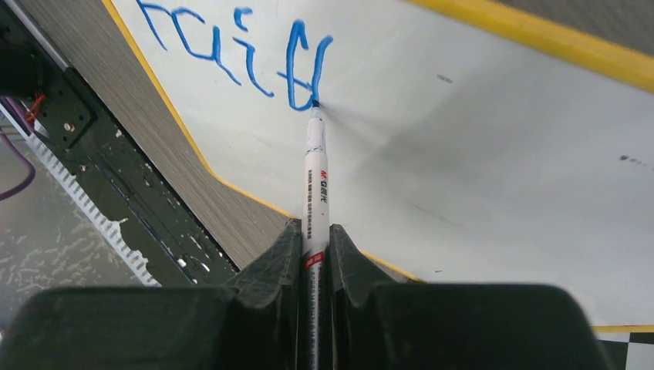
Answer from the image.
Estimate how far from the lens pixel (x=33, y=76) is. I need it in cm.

39.6

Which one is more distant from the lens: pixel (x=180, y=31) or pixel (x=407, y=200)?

pixel (x=407, y=200)

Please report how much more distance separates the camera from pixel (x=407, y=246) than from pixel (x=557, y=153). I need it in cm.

14.7

